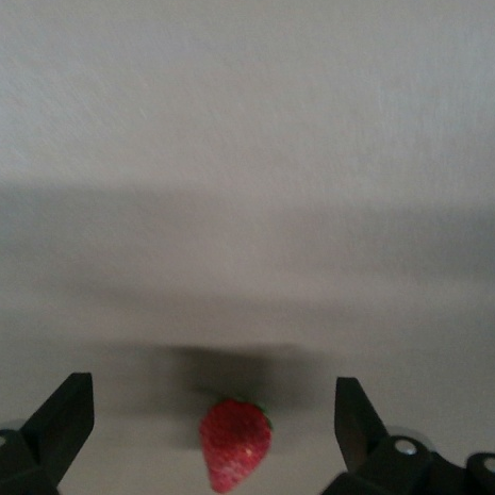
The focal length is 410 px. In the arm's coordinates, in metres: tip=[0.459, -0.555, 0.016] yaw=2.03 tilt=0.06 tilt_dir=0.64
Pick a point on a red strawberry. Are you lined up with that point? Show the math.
Red strawberry: pixel (235, 428)
Going straight down, the gripper lands at: (217, 374)
Error right in the image ≈ 0.008 m
Error up in the image ≈ -0.017 m
Image right, in the arm's axes = (cos(yaw), sin(yaw)) = (cos(2.03), sin(2.03)) = (-0.443, 0.896)
Image up, in the arm's axes = (-sin(yaw), cos(yaw)) = (-0.896, -0.443)
Move = error right · image right + error up · image up = 0.008 · (-0.443, 0.896) + (-0.017) · (-0.896, -0.443) = (0.012, 0.015) m
Target = tip + move = (0.459, -0.555) + (0.012, 0.015) = (0.471, -0.540) m
Length of the move = √(0.012² + 0.015²) = 0.019 m
Lined up (within 0.02 m)? 0.019 < 0.02, so yes
